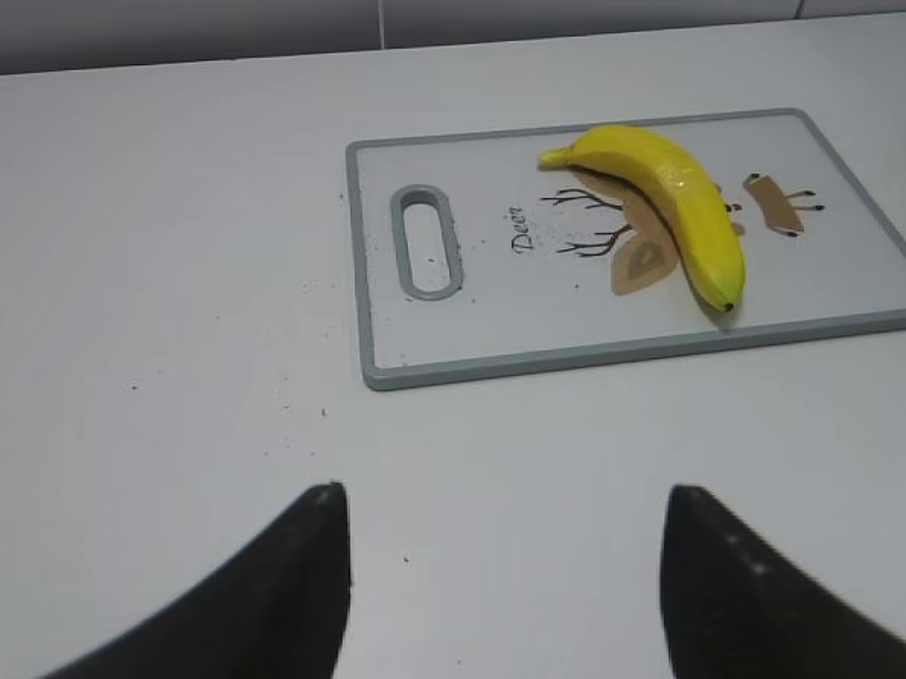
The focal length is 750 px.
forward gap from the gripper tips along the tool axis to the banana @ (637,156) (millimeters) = 420
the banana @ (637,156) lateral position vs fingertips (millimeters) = 94 to the right
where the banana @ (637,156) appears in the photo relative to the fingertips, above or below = above
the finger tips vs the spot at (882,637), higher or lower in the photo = higher
